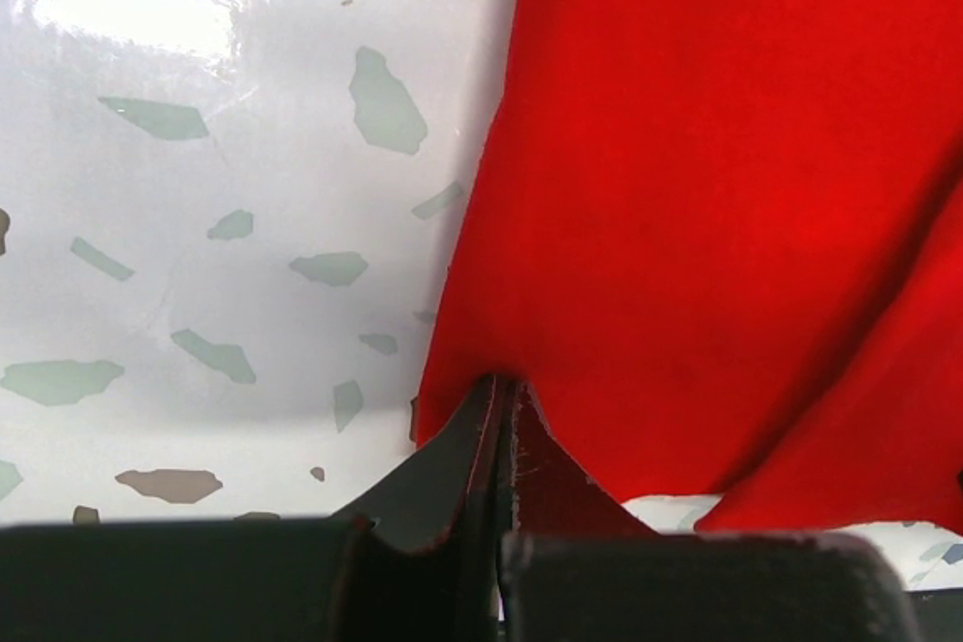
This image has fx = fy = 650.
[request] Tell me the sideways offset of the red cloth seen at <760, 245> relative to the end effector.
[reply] right 2.2 in
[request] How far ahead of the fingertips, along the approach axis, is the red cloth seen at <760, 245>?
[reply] 0.7 in
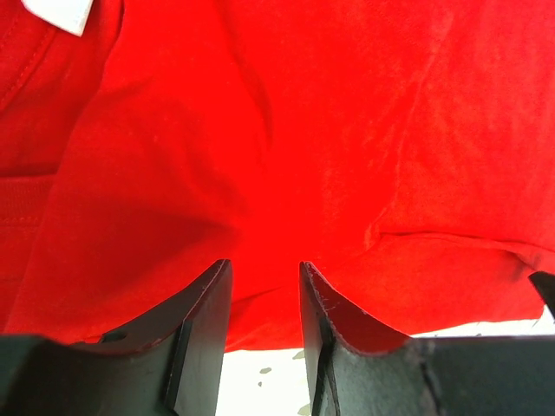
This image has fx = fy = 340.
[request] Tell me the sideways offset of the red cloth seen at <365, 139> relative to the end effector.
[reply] right 2.2 in
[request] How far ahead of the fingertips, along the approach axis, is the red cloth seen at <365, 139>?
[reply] 3.2 in
